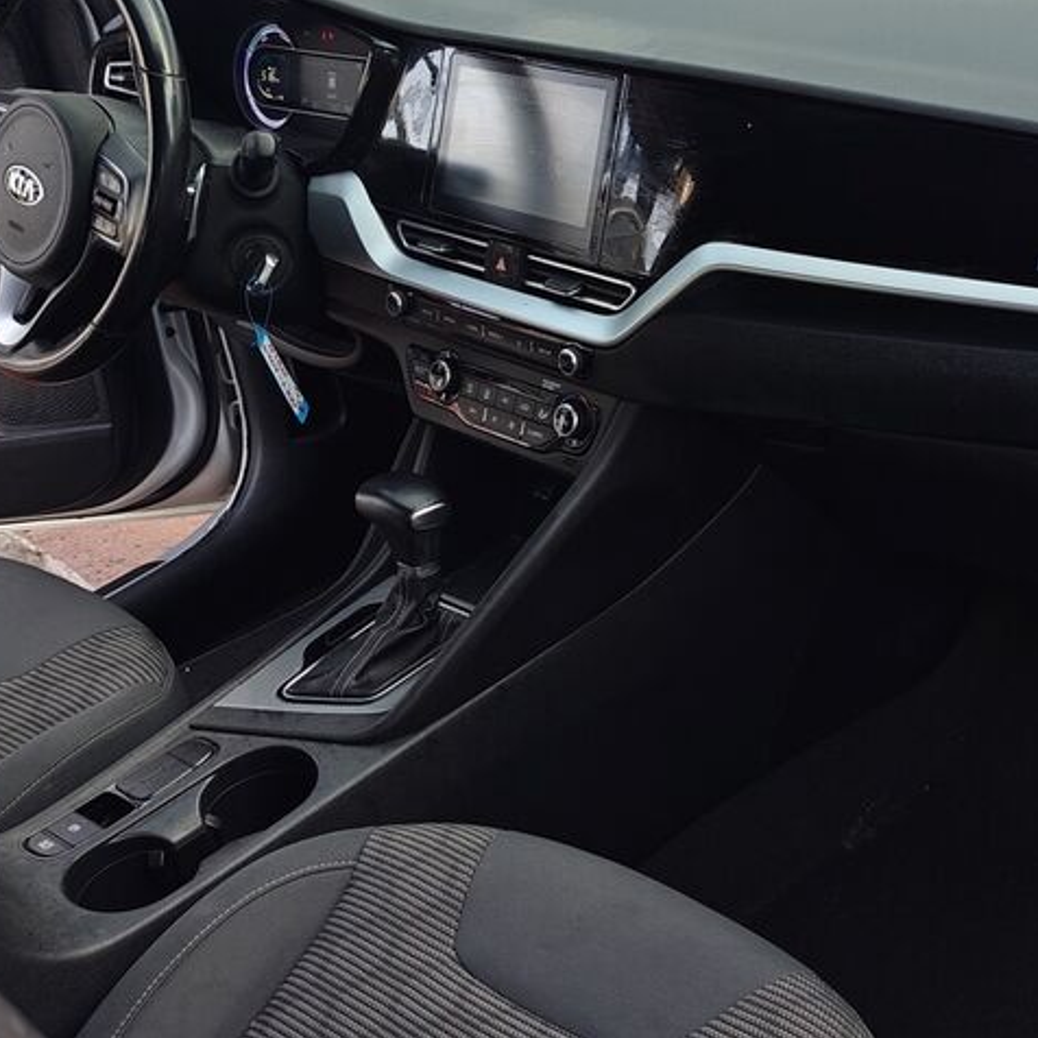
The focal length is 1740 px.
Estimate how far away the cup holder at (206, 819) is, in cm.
125.6
